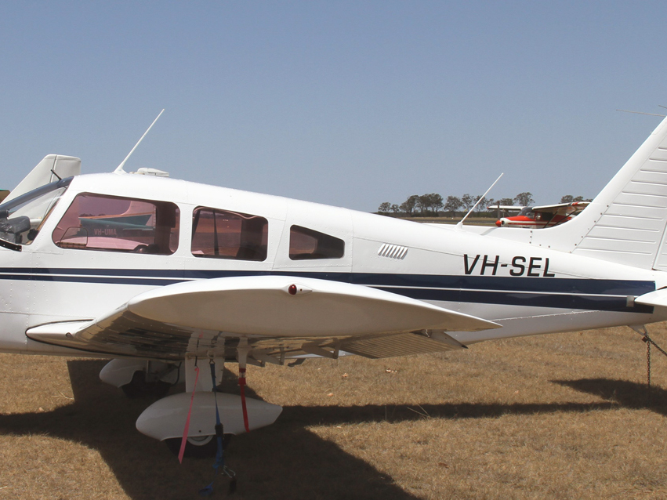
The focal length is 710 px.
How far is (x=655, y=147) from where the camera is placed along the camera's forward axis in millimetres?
6987

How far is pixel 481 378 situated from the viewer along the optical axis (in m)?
7.89

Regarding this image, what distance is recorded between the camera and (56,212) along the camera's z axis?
17.1 ft

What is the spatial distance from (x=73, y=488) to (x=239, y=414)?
3.91 ft

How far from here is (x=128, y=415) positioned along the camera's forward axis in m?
6.12

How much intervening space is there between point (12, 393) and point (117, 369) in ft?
3.38

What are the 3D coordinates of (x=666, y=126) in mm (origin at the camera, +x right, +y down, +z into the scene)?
(3147, -1165, 6997)

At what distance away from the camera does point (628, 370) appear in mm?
8700

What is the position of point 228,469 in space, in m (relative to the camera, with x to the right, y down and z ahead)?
(-0.66, 1.38, 4.37)

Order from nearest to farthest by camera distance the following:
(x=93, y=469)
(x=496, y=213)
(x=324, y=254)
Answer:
(x=93, y=469)
(x=324, y=254)
(x=496, y=213)

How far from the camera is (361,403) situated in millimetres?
6789

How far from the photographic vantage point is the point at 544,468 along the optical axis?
198 inches

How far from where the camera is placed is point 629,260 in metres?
6.80

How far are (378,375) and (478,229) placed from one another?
2.18m

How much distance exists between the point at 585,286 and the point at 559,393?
1484mm

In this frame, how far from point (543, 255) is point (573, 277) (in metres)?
0.33

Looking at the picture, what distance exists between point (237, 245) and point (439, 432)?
7.39ft

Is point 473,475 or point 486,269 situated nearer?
point 473,475

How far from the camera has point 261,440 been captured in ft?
18.2

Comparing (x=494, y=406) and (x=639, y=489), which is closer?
(x=639, y=489)

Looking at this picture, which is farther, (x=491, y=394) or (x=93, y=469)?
(x=491, y=394)

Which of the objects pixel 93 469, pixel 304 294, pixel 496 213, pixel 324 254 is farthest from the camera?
pixel 496 213

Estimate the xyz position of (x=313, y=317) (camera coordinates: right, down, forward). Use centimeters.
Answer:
(-9, 31, 324)
